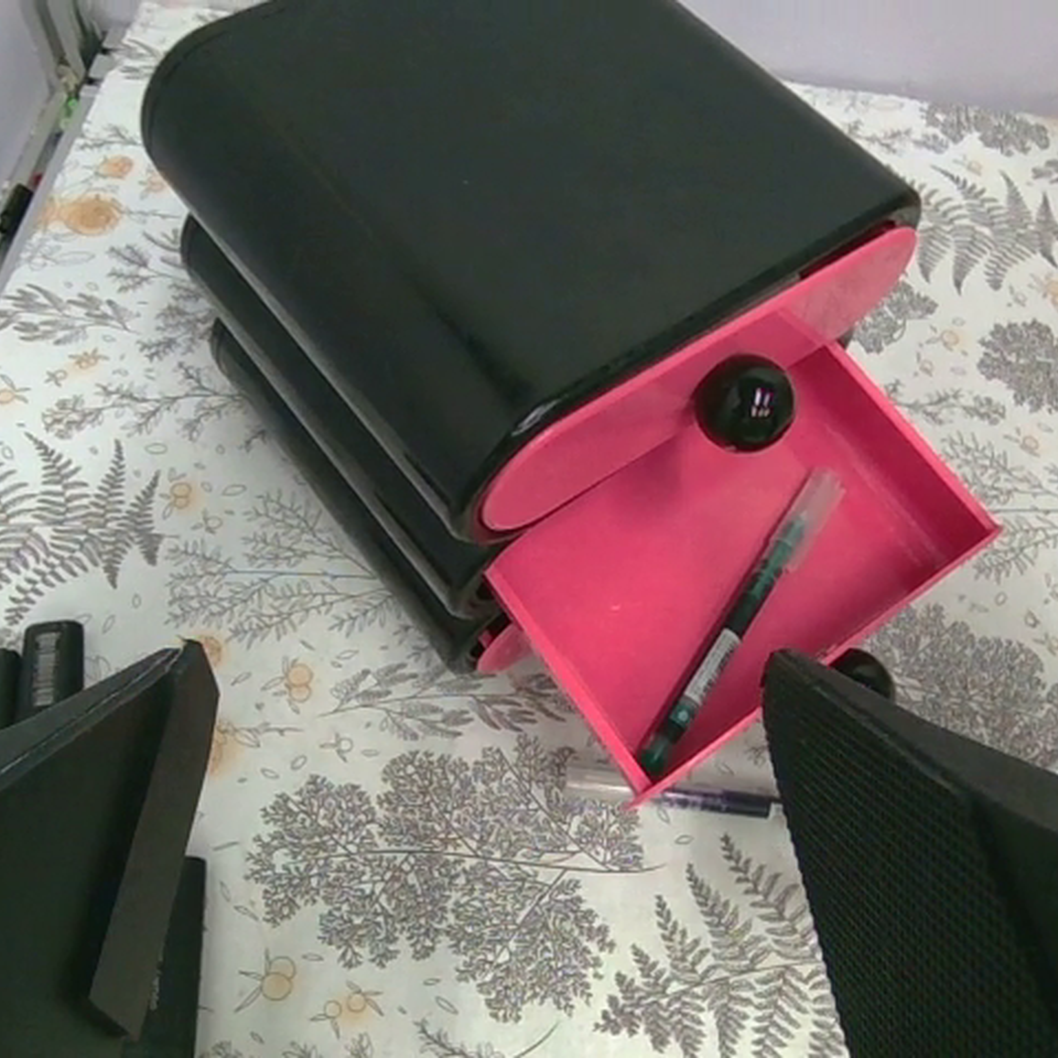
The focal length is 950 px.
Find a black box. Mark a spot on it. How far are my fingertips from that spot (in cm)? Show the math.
Where the fingertips would meet: pixel (481, 659), depth ~ 14.9 cm
Black box: pixel (505, 199), depth ~ 28.5 cm
Forward = object depth - fingertip depth = 28.5 - 14.9 = 13.6 cm
Right of the fingertips ~ 0.5 cm
Down from the fingertips ~ -12.1 cm
Distance = sqrt(forward**2 + right**2 + down**2) = sqrt(13.6**2 + 0.5**2 + (-12.1)**2) = 18.2 cm
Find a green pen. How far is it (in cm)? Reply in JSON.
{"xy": [737, 629], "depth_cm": 34.1}
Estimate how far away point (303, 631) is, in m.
0.413
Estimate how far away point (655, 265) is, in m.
0.276
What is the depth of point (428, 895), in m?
0.366
